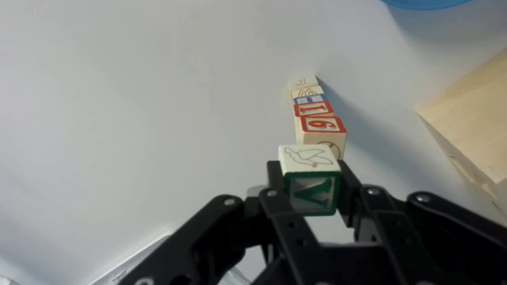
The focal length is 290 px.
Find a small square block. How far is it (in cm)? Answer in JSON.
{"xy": [315, 108], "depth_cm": 23.5}
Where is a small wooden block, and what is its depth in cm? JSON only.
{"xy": [307, 91], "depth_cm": 29.2}
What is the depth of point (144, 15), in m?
0.30
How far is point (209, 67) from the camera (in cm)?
32.6
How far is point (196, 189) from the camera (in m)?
0.42
